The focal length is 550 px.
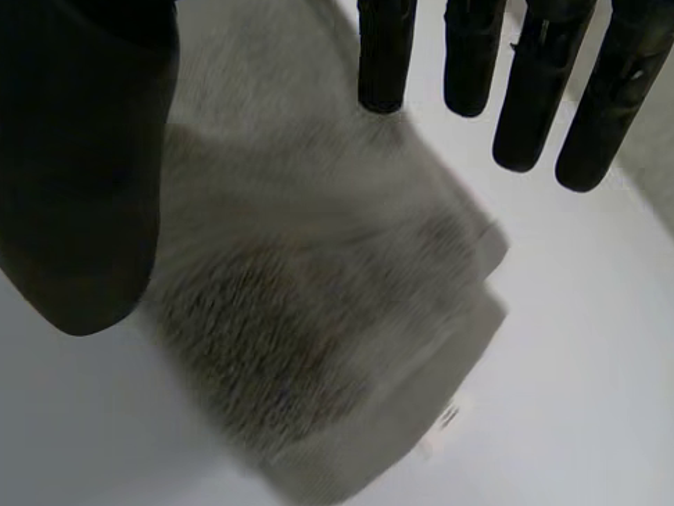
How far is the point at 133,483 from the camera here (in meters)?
0.15

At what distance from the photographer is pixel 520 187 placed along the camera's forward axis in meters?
0.39

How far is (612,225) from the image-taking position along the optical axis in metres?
0.49

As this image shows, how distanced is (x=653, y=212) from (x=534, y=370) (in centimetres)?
46.2

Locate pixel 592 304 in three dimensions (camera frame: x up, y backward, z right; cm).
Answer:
(-3.5, -36.2, 17.5)

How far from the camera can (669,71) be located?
580 mm

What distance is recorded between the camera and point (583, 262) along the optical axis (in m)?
0.39

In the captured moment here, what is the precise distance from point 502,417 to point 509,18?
1.807ft

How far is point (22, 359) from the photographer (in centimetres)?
15.0

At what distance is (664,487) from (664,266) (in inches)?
11.53

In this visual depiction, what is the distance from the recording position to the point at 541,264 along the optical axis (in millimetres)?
341

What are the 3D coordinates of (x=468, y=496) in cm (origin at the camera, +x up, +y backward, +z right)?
(-9.9, -21.4, 5.3)

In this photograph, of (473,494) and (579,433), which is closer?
(473,494)

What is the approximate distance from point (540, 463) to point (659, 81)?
51.9 cm

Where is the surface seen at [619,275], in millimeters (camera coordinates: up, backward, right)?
(-18, -428, 229)

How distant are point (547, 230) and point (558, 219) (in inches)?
1.30

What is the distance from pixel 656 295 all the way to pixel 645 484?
0.22m

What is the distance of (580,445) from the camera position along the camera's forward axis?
275 millimetres

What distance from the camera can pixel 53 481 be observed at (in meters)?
0.14
